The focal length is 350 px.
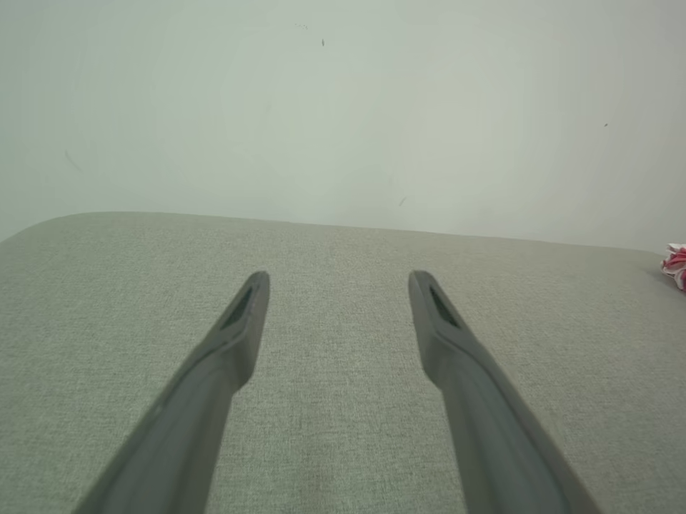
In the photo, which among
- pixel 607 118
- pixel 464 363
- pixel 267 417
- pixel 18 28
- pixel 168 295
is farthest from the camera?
pixel 607 118

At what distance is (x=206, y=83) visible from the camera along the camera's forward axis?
0.52 metres

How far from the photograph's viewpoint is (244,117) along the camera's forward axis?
1.801 ft

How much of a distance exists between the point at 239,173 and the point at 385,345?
1.443 feet

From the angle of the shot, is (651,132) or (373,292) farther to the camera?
(651,132)

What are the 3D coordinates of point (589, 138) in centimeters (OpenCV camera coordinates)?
(45.2, -21.8, 63.3)

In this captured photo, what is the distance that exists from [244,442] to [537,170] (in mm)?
677

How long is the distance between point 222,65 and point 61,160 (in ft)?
1.03

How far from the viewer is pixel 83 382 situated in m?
0.20

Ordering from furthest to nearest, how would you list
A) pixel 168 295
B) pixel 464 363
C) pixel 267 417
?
pixel 168 295 → pixel 267 417 → pixel 464 363

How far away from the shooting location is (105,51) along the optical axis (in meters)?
0.48

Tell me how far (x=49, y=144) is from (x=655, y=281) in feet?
3.05

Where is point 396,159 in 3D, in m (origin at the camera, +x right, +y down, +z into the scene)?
(0.093, -0.172, 0.614)

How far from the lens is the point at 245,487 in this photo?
0.561 feet

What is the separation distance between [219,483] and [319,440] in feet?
0.18

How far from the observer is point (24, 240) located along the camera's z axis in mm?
355

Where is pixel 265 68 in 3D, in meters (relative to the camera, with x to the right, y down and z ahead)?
(-0.120, -0.290, 0.520)

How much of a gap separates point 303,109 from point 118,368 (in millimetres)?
465

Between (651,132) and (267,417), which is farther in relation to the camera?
(651,132)

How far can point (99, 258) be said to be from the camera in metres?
0.33

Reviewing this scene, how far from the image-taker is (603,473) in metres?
0.21

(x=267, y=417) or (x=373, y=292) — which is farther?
(x=373, y=292)

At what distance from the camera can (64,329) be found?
0.787 feet
